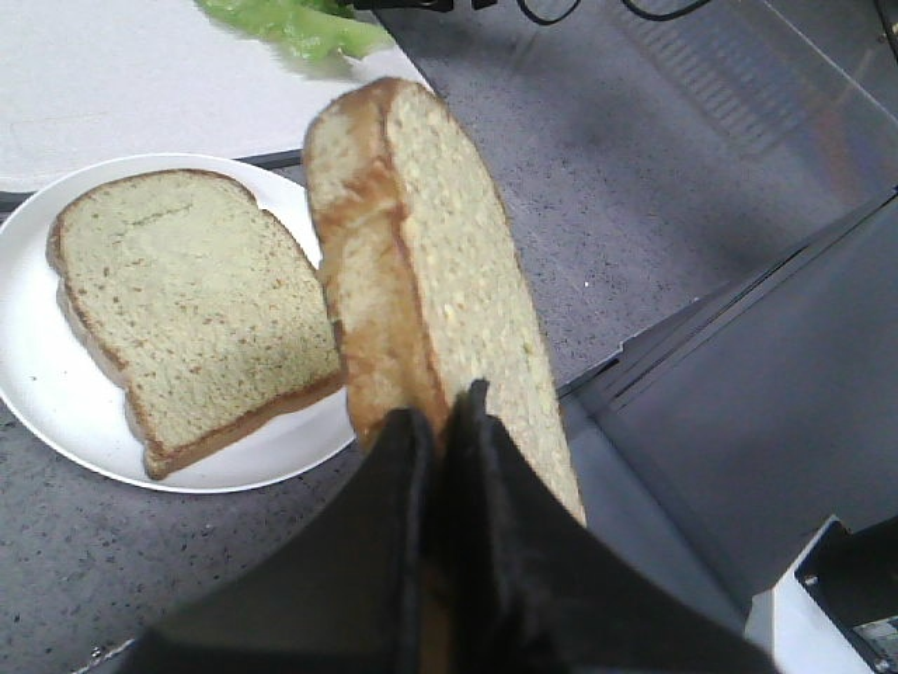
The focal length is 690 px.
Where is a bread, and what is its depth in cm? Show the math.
Position in the image: (191, 294)
Edge pixels: (92, 351), (298, 247)
Size in the image = sqrt((298 - 92)^2 + (351 - 247)^2) = 231 px
Real size ≈ 10.7 cm
Depth = focal length * real size / size in the image = 690 * 10.7 / 231 = 32.0 cm
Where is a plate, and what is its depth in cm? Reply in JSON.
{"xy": [54, 386], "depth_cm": 28.6}
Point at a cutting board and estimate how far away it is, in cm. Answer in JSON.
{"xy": [104, 80], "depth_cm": 39.3}
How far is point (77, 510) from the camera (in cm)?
26.8
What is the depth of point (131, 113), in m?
0.386
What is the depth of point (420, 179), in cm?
14.1
